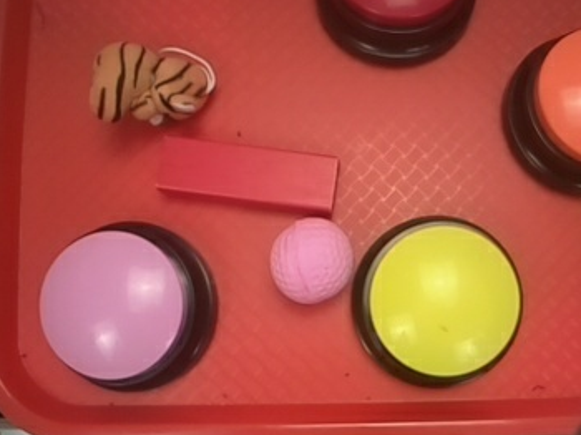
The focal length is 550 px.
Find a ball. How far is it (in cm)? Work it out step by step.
Location: (311, 259)
Opposite edges: (312, 218), (312, 304)
Size in the image = 304 - 218 = 86 px
True size ≈ 4.0 cm
Depth = focal length × true size / size in the image = 550 × 4.0 / 86 = 25.6 cm
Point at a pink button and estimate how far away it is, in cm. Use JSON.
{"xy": [118, 306], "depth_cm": 25.2}
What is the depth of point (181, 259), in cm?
26.9
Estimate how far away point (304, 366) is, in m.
0.283
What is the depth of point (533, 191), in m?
0.290
